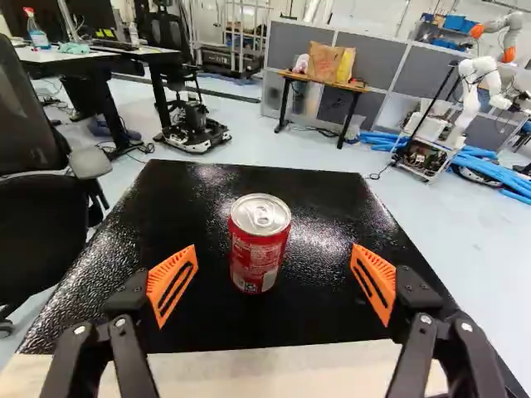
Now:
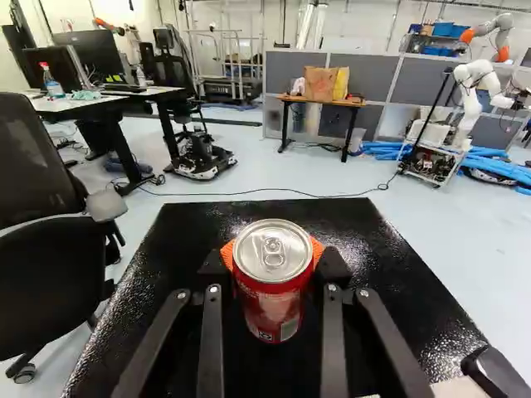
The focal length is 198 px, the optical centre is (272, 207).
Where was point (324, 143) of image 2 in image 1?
[322, 127]
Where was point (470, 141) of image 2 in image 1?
[463, 139]
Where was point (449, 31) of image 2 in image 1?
[460, 26]
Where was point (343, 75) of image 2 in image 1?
[348, 57]
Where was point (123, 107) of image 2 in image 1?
[112, 65]
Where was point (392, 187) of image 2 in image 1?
[383, 178]
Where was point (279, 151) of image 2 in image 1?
[275, 131]
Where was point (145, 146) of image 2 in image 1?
[135, 112]
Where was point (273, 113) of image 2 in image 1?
[273, 90]
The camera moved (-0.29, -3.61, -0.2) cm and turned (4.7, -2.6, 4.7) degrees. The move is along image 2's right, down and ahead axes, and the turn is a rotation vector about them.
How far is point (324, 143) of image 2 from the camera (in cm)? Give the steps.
Match in image 1: (322, 127)
Lens distortion: small
Corrected for the turn = (322, 127) rotated by (-4.7, 2.6, -4.7) degrees = (324, 140)
Shift in y = 140 − 143 = -3 px, too small to triangulate
Depth ≈ 305.6 cm
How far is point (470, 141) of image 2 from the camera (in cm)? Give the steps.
Match in image 1: (463, 139)
Lens distortion: small
Corrected for the turn = (463, 139) rotated by (-4.7, 2.6, -4.7) degrees = (470, 138)
Shift in y = 138 − 141 = -3 px, too small to triangulate
Depth ≈ 198.4 cm
